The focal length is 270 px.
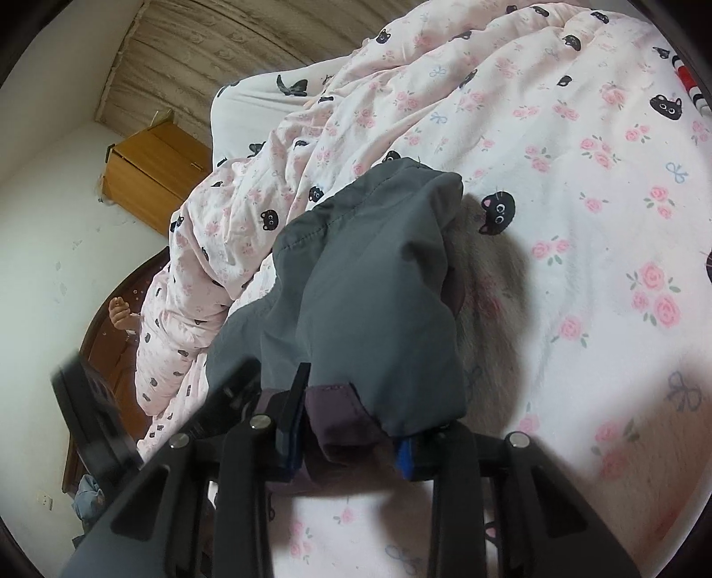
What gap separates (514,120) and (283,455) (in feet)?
0.88

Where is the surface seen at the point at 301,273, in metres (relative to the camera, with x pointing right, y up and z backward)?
(-0.029, 0.016, -0.168)

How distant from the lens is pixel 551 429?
7.1cm

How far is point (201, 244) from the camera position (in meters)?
0.45

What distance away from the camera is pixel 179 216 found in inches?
18.17

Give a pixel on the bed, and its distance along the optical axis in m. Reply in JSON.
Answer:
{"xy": [578, 222], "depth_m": 0.097}

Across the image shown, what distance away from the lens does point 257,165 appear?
1.268 feet

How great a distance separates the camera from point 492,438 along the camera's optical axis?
0.235 feet

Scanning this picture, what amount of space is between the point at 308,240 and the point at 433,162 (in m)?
0.13

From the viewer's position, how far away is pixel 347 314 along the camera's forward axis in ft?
0.31

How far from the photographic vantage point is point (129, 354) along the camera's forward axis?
115.9 cm

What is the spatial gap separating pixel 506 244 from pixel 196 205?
525mm

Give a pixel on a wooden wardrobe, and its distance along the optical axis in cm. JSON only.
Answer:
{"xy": [151, 173], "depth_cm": 130.8}

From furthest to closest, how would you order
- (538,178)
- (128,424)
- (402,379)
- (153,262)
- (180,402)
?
(153,262), (128,424), (180,402), (538,178), (402,379)

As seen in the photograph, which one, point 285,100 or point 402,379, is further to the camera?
point 285,100

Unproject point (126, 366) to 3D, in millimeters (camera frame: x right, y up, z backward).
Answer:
(-1236, -376, -1110)

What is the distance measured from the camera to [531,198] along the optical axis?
127 mm

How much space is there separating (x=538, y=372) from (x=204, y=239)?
50.5 cm

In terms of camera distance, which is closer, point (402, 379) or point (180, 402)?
point (402, 379)
